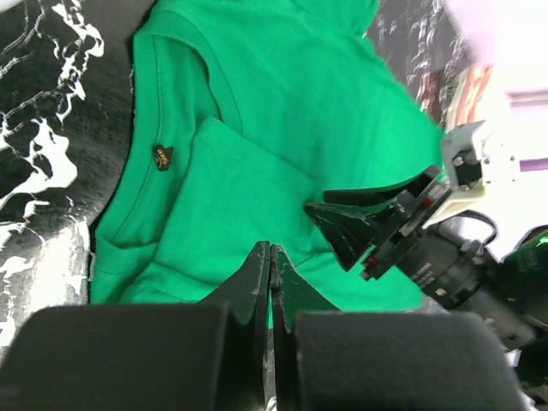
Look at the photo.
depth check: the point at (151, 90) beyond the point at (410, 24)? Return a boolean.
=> false
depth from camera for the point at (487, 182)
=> I'd say 20.9cm.
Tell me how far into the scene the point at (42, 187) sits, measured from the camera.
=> About 19.1cm from the camera.
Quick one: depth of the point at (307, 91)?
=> Roughly 34.1cm from the viewpoint.
